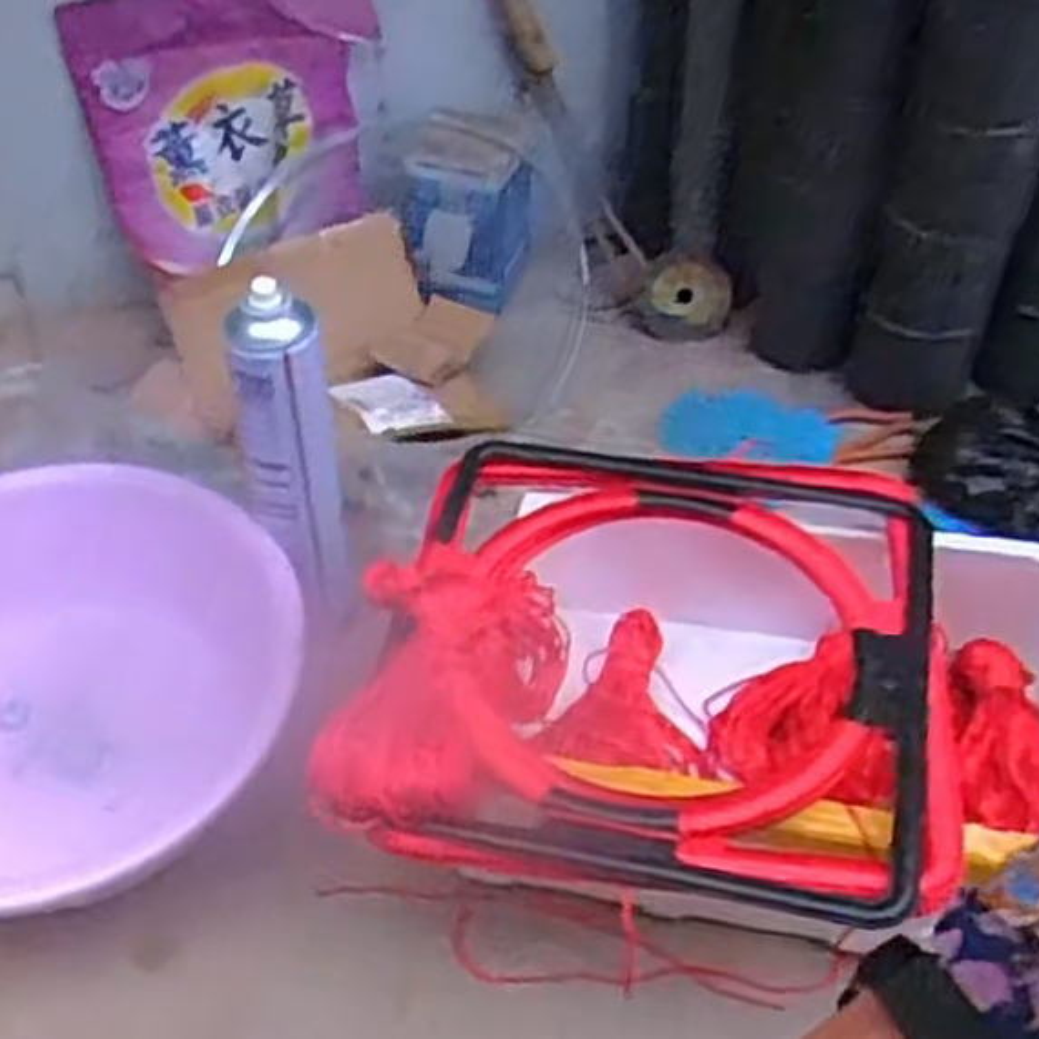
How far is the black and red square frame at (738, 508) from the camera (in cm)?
81.0
